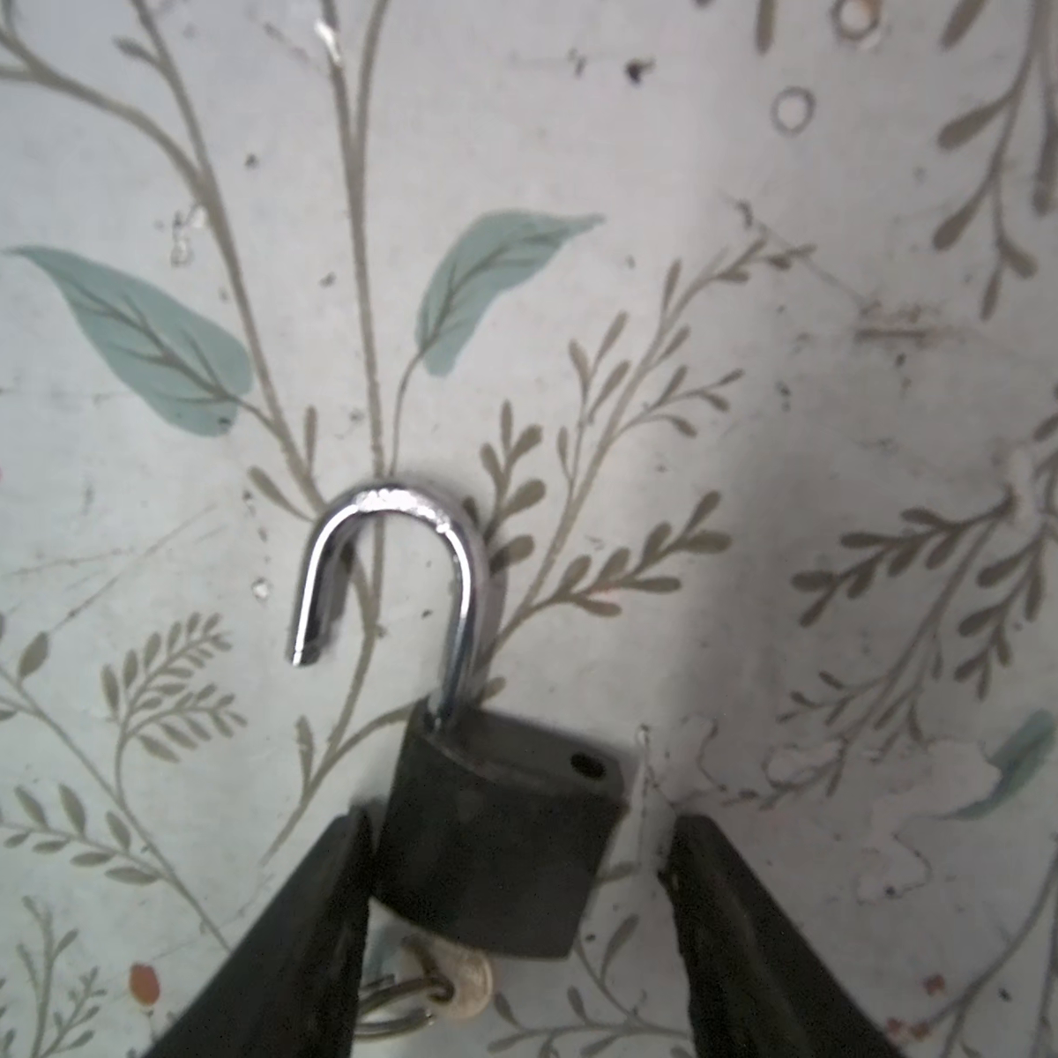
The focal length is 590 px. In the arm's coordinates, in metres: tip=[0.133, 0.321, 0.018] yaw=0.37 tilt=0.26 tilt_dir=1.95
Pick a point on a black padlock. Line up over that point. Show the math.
Black padlock: at (504, 809)
Where the gripper would land: (518, 851)
Offset right in the picture ≈ -0.002 m
Offset up in the picture ≈ 0.015 m
Picture right, in the arm's axes = (cos(yaw), sin(yaw)) = (cos(0.37), sin(0.37)) = (0.932, 0.362)
Picture up, in the arm's axes = (-sin(yaw), cos(yaw)) = (-0.362, 0.932)
Move = offset right × picture right + offset up × picture up = -0.002 × (0.932, 0.362) + 0.015 × (-0.362, 0.932) = (-0.007, 0.013) m
New position = tip + move = (0.133, 0.321) + (-0.007, 0.013) = (0.126, 0.334) m
Length of the move = √((-0.007)² + 0.013²) = 0.015 m
Lined up already (within 0.02 m)? 0.015 < 0.02, so yes
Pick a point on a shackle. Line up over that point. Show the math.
Shackle: at (381, 497)
Where the gripper would land: (518, 851)
Offset right in the picture ≈ -0.019 m
Offset up in the picture ≈ 0.053 m
Picture right, in the arm's axes = (cos(yaw), sin(yaw)) = (cos(0.37), sin(0.37)) = (0.932, 0.362)
Picture up, in the arm's axes = (-sin(yaw), cos(yaw)) = (-0.362, 0.932)
Move = offset right × picture right + offset up × picture up = -0.019 × (0.932, 0.362) + 0.053 × (-0.362, 0.932) = (-0.037, 0.043) m
New position = tip + move = (0.133, 0.321) + (-0.037, 0.043) = (0.096, 0.364) m
Length of the move = √((-0.037)² + 0.043²) = 0.057 m
Lined up already (within 0.02 m)? 0.057 ≥ 0.02, so no
